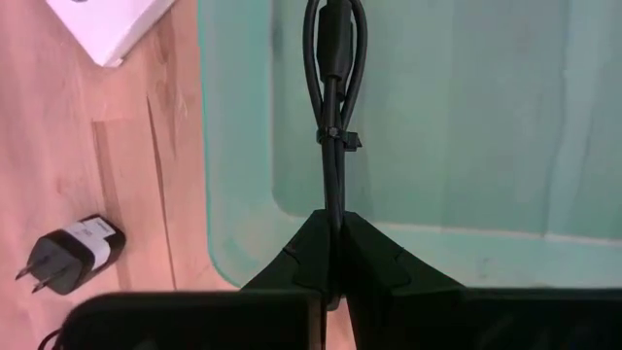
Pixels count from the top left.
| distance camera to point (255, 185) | 19.6 centimetres |
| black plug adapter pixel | (71, 250) |
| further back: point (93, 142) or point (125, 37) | point (93, 142) |
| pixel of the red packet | red packet not visible |
